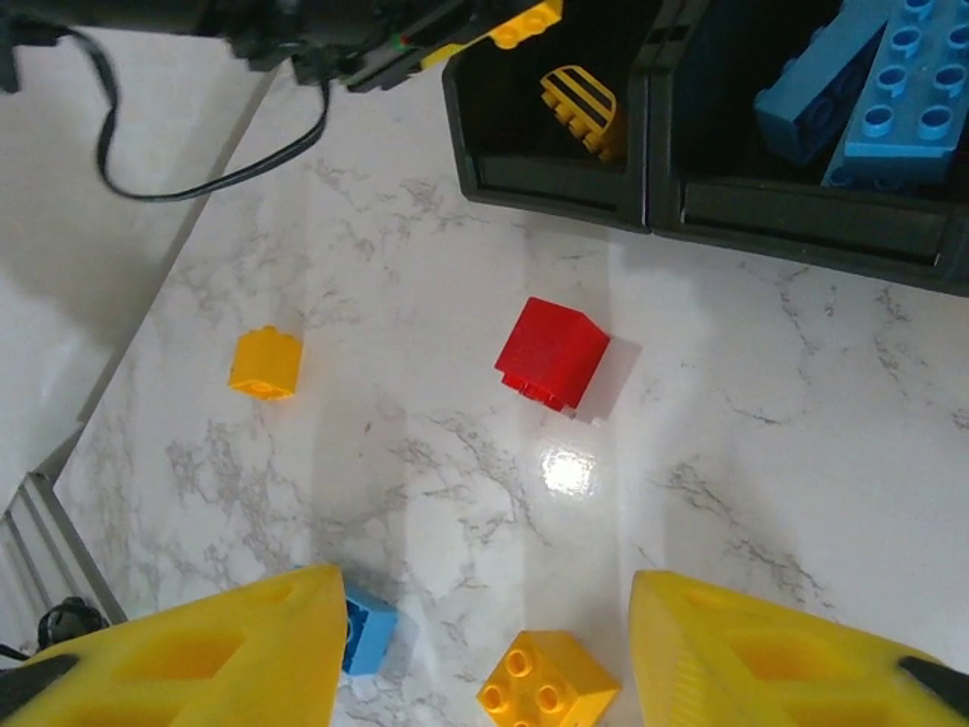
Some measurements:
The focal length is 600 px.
How far off is the small yellow lego located at (547, 682) from the hand's fingertips, in millimetres? Just the number. -> 138
How far off is the red lego located at (553, 352) from the hand's fingertips, in millimetres? Just the number. -> 179
